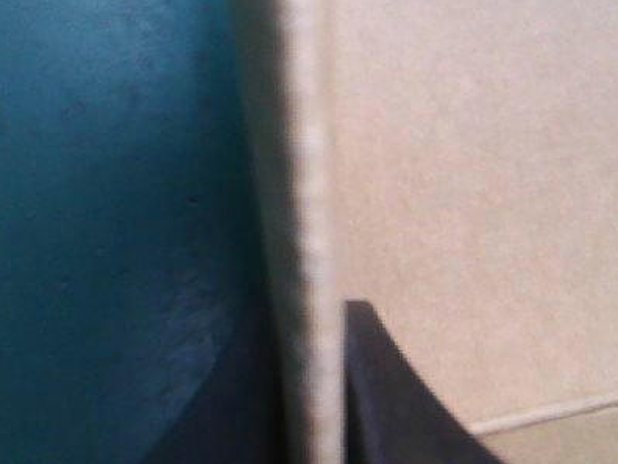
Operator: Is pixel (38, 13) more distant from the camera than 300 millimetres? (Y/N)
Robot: N.
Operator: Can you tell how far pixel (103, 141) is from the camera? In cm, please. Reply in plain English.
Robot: Pixel (103, 141) has a depth from the camera of 21.7 centimetres.
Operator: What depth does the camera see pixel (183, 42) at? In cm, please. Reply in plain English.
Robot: Pixel (183, 42) appears at a camera distance of 21.6 centimetres.
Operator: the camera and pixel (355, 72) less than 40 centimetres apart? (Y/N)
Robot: Y.
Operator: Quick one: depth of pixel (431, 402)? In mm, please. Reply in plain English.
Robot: Pixel (431, 402) lies at roughly 89 millimetres from the camera.
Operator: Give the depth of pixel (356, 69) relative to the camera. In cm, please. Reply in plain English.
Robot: Measured from the camera, pixel (356, 69) is 21.8 centimetres away.
